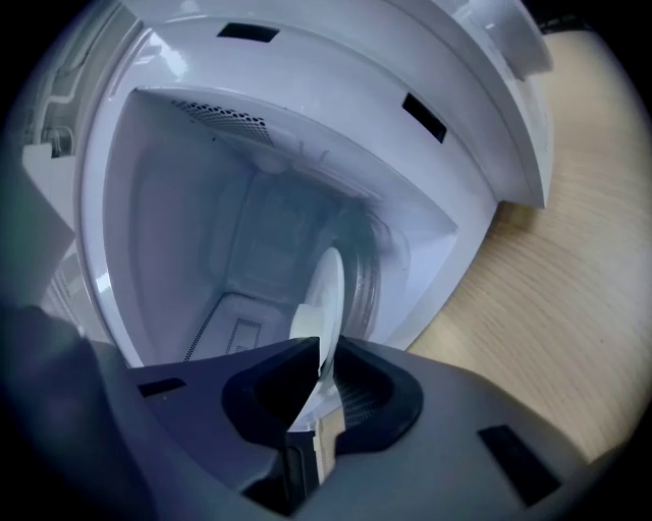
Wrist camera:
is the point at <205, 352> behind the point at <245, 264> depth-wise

nope

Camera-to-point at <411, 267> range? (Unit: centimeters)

9.9

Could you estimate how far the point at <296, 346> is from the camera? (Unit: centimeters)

8.1

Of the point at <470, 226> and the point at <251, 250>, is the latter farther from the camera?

yep

